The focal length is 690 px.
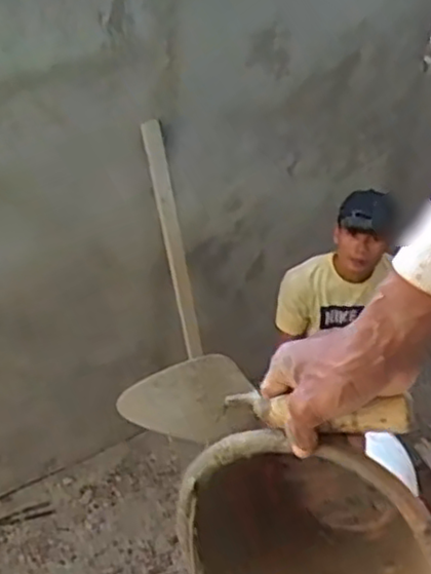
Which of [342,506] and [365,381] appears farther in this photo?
[342,506]

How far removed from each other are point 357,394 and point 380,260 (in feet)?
6.138

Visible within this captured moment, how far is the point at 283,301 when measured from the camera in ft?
8.370

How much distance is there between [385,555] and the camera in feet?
2.492

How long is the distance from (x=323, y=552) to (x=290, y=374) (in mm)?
324

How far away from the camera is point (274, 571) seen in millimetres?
785

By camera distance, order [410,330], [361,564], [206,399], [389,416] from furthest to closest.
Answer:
1. [361,564]
2. [206,399]
3. [389,416]
4. [410,330]

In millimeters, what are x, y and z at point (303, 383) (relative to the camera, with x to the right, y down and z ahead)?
(70, 77, 559)

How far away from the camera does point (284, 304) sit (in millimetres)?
2573

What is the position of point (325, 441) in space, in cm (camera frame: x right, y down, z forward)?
(9.4, 13.2, 60.1)

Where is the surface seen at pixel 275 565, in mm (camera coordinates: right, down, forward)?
(68, 315, 798)

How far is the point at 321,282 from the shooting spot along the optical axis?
98.84 inches

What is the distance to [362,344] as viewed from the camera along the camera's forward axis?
53.3cm

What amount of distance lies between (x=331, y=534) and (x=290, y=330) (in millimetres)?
1815

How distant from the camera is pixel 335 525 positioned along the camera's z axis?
2.707 feet

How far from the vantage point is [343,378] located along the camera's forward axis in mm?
534

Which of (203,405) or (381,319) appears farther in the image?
(203,405)

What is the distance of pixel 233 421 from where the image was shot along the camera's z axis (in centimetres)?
68.3

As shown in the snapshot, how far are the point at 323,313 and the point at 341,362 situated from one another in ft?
6.702

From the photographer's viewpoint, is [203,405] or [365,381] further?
[203,405]

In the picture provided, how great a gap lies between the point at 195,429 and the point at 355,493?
243 millimetres

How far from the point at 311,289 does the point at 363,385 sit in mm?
2008

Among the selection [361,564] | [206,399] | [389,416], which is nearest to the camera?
[389,416]
